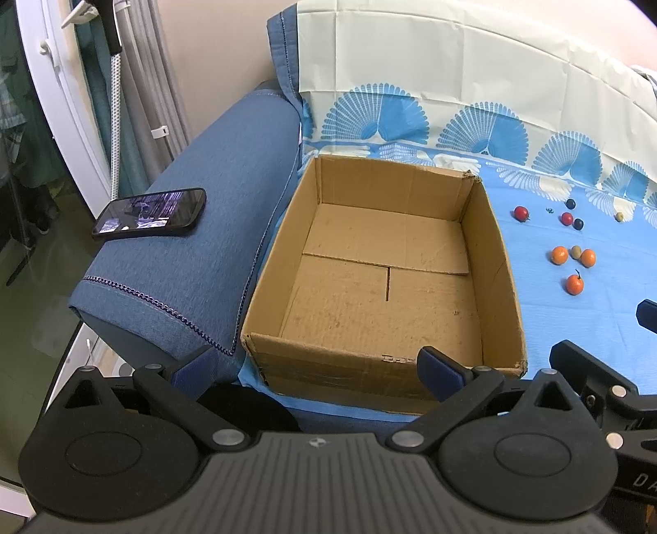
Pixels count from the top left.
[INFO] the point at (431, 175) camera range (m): 0.46
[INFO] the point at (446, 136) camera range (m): 0.67
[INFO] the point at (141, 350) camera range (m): 0.28
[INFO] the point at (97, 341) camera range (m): 0.90
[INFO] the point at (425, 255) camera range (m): 0.46
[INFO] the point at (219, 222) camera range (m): 0.37
